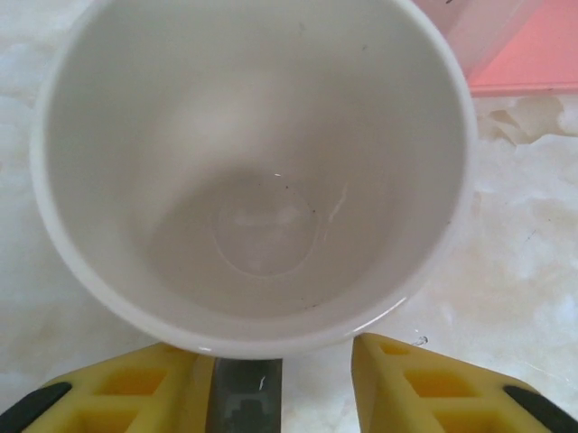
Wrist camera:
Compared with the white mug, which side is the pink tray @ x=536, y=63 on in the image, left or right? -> right
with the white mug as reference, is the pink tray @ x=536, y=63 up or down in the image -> up
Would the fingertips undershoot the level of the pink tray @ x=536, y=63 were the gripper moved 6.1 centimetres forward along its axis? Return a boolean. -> true
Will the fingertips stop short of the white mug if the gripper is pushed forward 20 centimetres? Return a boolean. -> false
